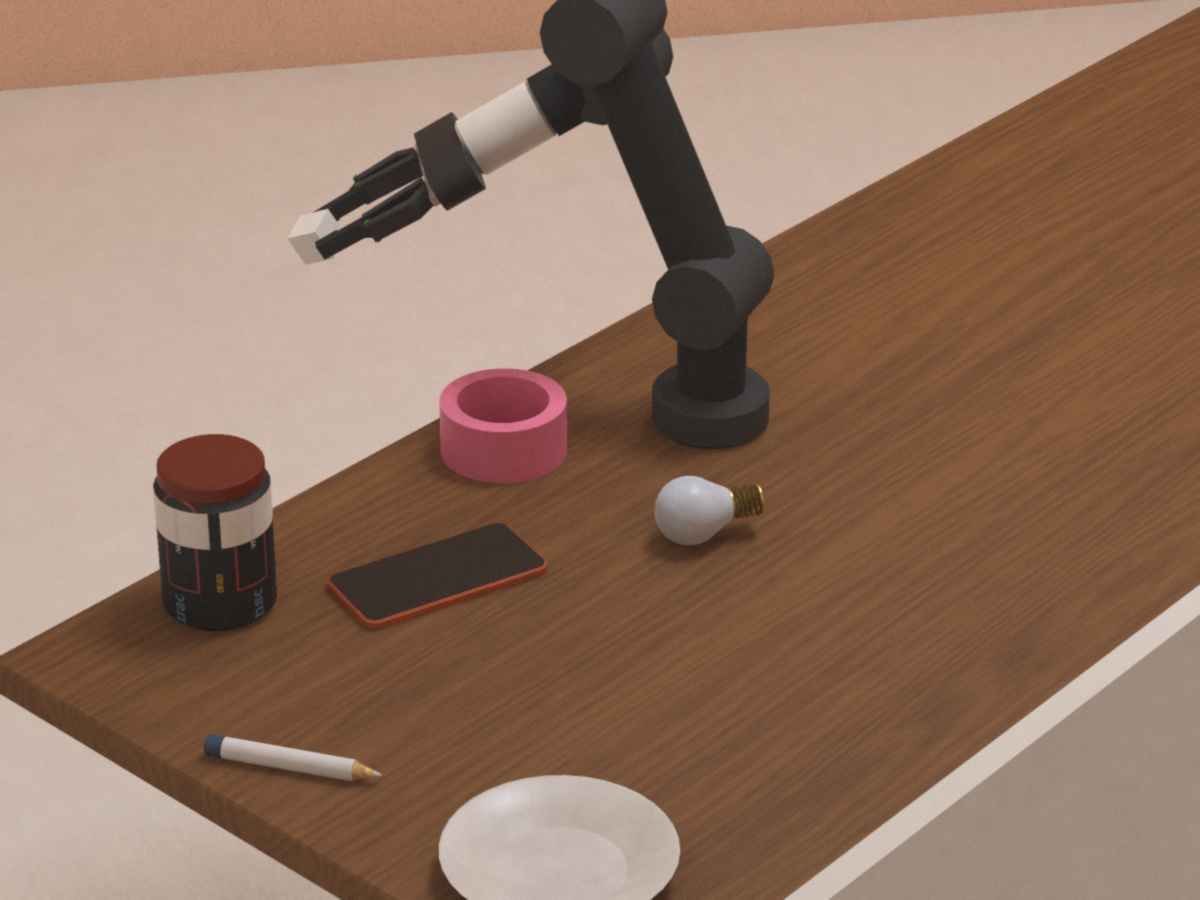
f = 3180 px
Based on this photo, what's the distance between pixel (512, 309) and the jar seen at (215, 532)? Tell me briefly.
Around 1.9m, point to point.
quick q: the plate seen at (559, 842) under 5m from the cam?
Yep.
How far would I have to move to get from the plate seen at (559, 842) to the bulb seen at (702, 508) in a straight line? Tell me briefly.
Roughly 0.4m.
Tell me which of the bulb seen at (702, 508) and pixel (3, 468) sits nearer to the lens. Answer in a sentence.
It's the bulb seen at (702, 508).
I'd like the distance from the camera to the jar seen at (215, 532). Tell me briefly.
2.3m, roughly.
How far away from the viewer does pixel (512, 309) sit? Answer in a sentence.
It's roughly 4.2m from the lens.
